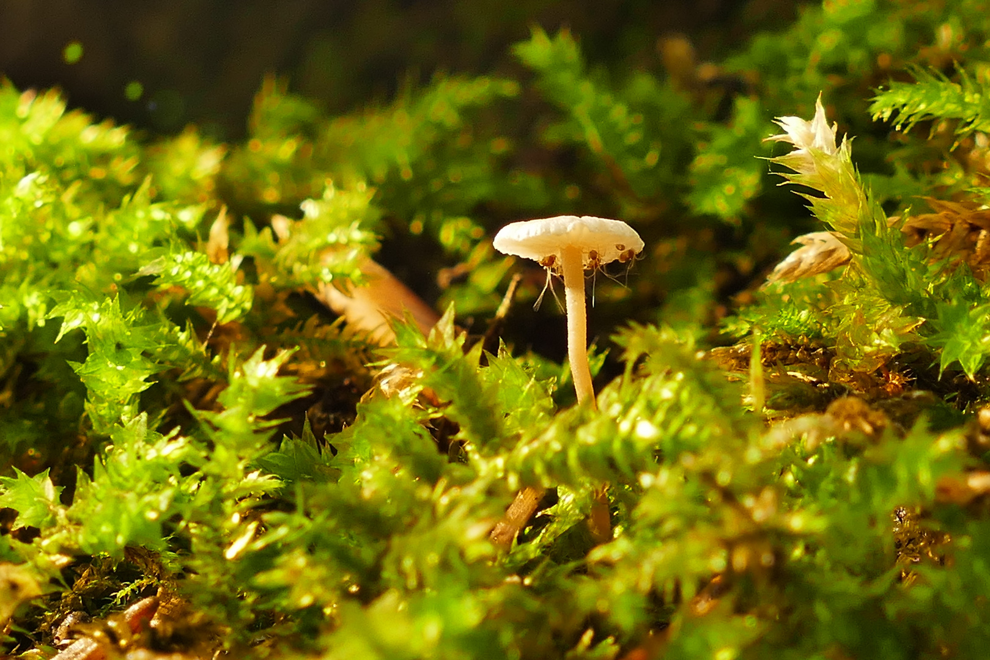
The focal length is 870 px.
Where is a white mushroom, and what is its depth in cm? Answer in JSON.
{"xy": [571, 263], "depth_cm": 6.0}
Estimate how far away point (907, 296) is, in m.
0.06
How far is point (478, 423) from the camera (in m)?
0.06
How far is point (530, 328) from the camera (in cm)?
8.5
